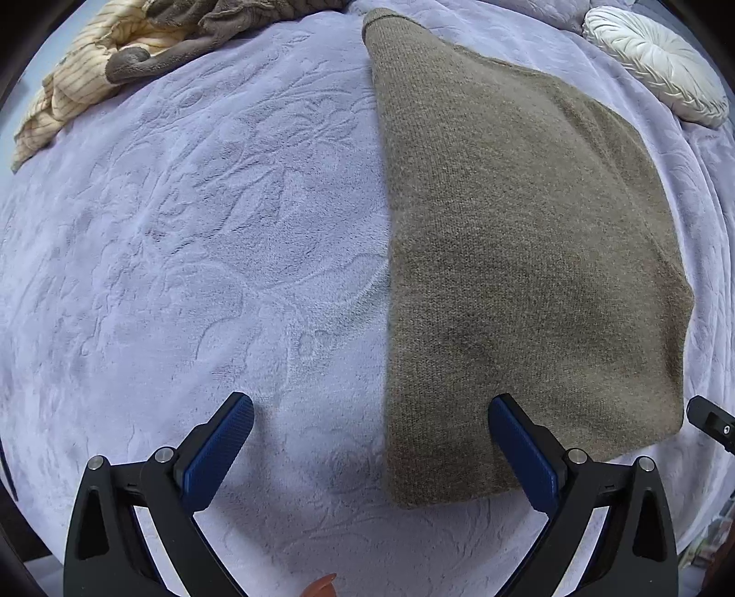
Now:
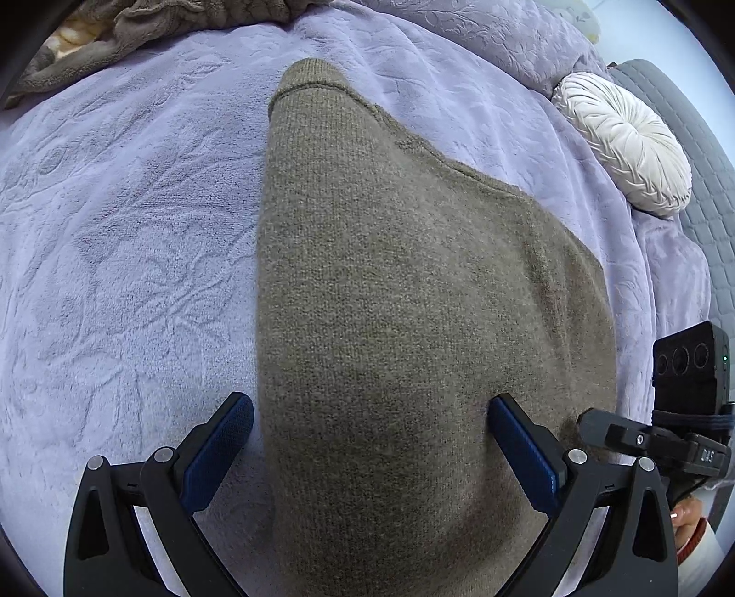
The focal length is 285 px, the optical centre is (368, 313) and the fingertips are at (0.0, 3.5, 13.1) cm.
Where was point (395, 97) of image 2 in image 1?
[440, 36]
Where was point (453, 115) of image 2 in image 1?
[487, 43]
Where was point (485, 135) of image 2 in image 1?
[517, 55]
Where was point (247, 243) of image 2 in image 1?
[362, 103]
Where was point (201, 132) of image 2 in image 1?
[316, 62]
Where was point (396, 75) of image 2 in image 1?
[437, 26]
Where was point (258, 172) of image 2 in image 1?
[362, 75]
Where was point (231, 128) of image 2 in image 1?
[335, 59]
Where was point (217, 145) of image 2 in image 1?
[329, 67]
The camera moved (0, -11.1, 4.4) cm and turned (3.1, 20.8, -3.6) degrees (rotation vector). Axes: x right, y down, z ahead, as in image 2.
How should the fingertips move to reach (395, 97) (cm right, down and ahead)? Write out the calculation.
Match in image 1: (440, 36)
Lens distortion: too large to triangulate
Depth ≈ 16.6 cm
Right of the camera ≈ 2.0 cm
Down from the camera ≈ -16.1 cm
From the fingertips = (right, down, depth) - fingertips = (2.0, -16.1, 16.6) - (0.0, 3.5, 13.1) = (2.0, -19.6, 3.5) cm
Is that point where the fingertips would close? no
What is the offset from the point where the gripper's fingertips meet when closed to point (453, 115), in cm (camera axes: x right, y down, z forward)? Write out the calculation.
Match in image 1: (487, 43)
Lens distortion: too large to triangulate
Depth ≈ 19.1 cm
Right of the camera ≈ 7.2 cm
Down from the camera ≈ -16.9 cm
From the fingertips = (right, down, depth) - fingertips = (7.2, -16.9, 19.1) - (0.0, 3.5, 13.1) = (7.2, -20.4, 6.0) cm
Is that point where the fingertips would close? no
